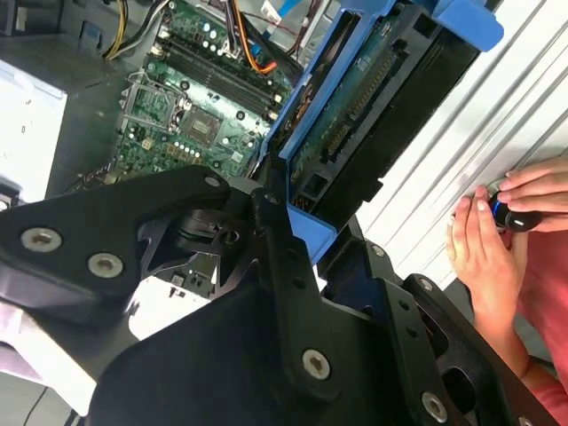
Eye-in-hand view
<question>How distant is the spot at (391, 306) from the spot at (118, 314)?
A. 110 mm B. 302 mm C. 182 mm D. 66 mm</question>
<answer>D. 66 mm</answer>
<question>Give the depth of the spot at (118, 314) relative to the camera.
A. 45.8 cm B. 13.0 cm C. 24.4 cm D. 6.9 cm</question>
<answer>D. 6.9 cm</answer>
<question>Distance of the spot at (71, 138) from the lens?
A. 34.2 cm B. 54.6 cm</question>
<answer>A. 34.2 cm</answer>
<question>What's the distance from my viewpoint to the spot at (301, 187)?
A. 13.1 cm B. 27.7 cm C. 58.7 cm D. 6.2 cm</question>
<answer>A. 13.1 cm</answer>
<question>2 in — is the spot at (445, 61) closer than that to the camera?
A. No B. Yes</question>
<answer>A. No</answer>
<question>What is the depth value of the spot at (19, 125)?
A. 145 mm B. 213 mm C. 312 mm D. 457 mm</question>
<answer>C. 312 mm</answer>
